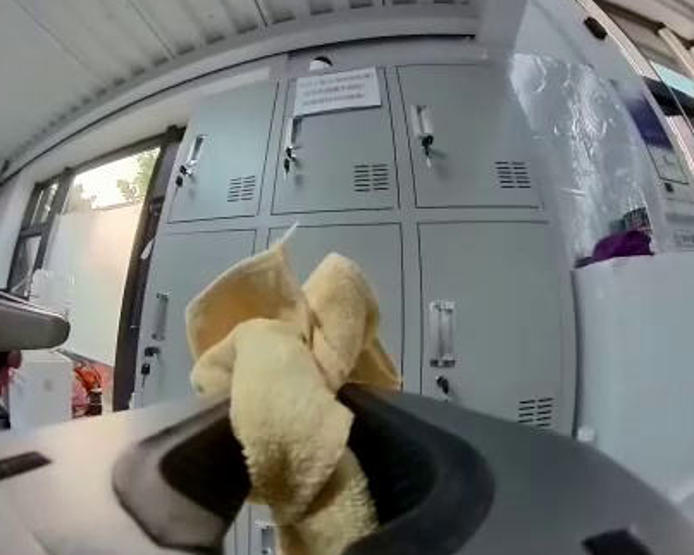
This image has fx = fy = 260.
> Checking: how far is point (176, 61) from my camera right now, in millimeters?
1193 mm
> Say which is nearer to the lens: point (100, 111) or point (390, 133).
point (390, 133)
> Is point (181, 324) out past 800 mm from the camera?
no
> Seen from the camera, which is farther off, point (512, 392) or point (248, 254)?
point (248, 254)
